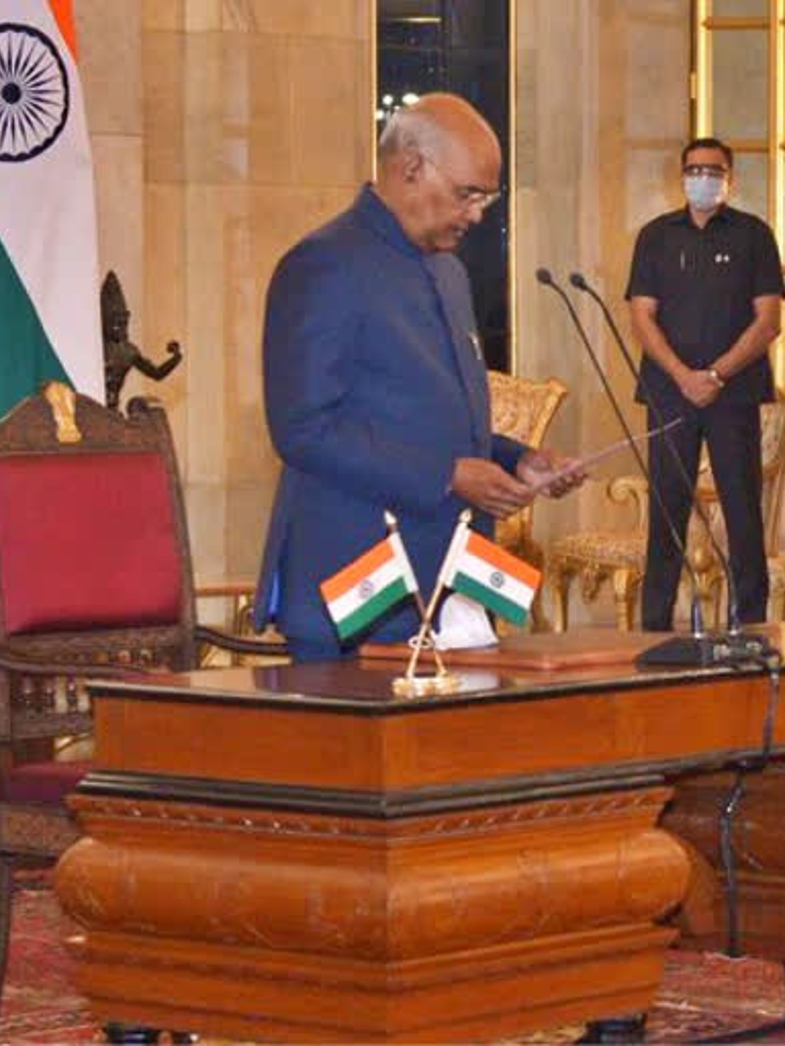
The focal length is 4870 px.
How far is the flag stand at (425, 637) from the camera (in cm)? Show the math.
Opposite edges: (454, 541), (394, 695)
Physical span ≈ 23.6 cm
Span in the image = √((454 - 394)² + (695 - 541)²) = 165 px
Depth = focal length · physical span / span in the image = 4870 · 23.6 / 165 = 696.6 cm
